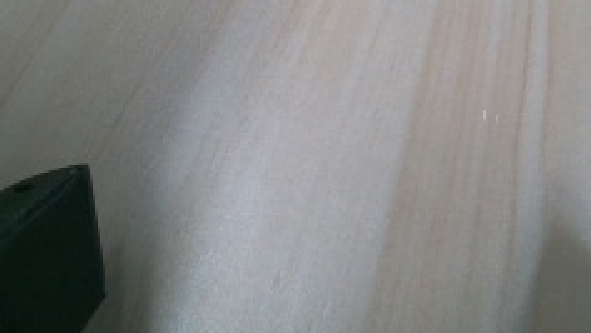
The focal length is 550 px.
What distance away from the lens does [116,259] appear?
3.90 inches

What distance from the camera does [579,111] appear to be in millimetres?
111

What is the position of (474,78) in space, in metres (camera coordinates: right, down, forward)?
(0.038, -0.019, 0.115)

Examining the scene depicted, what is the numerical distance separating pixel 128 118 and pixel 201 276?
0.037m

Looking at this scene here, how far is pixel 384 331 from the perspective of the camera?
93mm

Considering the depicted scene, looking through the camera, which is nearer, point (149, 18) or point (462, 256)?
point (462, 256)

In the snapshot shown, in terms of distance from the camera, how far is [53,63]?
0.118 meters

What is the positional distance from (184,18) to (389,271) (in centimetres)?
7.2

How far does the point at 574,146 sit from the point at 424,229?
0.120 feet

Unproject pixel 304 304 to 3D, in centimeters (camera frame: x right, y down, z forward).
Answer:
(0.2, 2.4, 9.5)

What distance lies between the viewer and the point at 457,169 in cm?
10.6

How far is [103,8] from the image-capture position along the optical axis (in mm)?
124

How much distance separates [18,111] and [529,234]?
104 mm

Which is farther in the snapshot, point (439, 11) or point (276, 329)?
point (439, 11)

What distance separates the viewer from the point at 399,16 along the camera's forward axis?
0.401 feet

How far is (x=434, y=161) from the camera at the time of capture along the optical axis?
0.107 metres

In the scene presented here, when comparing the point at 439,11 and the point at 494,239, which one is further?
the point at 439,11

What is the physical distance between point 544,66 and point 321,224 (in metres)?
0.061

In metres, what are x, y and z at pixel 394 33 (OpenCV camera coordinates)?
(0.022, -0.030, 0.120)

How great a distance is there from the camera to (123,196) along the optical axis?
104 mm

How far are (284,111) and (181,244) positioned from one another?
3.4 centimetres
